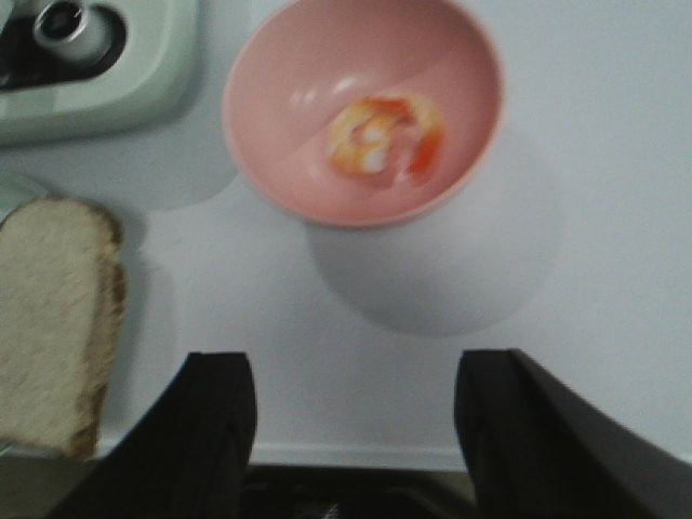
Question: How far does the camera sit from the spot at x=528, y=475? Reply in plain English.
Answer: The distance from the camera to the spot at x=528, y=475 is 8 cm.

Question: How far does the camera sit from the spot at x=377, y=78? Reply in plain English.
Answer: The distance from the camera to the spot at x=377, y=78 is 30 cm.

Question: How far does the camera sit from the spot at x=591, y=236? Reply in plain English.
Answer: The distance from the camera to the spot at x=591, y=236 is 27 cm.

Question: How far does the camera sit from the spot at x=274, y=332? Reply in plain English.
Answer: The distance from the camera to the spot at x=274, y=332 is 29 cm.

Question: How far does the camera sit from the spot at x=637, y=107? Reply in plain English.
Answer: The distance from the camera to the spot at x=637, y=107 is 28 cm.

